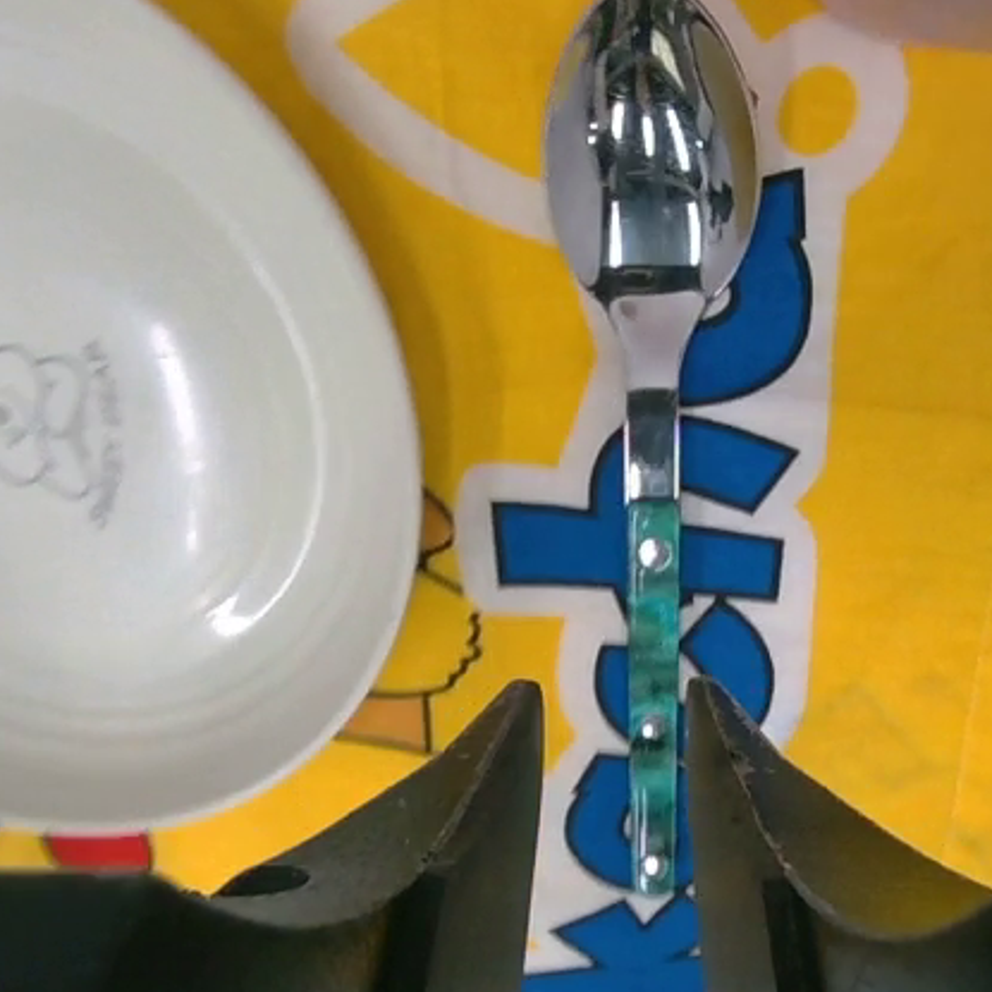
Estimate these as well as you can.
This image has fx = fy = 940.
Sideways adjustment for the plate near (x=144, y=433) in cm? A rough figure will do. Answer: left 11 cm
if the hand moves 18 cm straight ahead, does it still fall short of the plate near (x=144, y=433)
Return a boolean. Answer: false
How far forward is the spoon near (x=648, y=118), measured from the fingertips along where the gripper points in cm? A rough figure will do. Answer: 8 cm
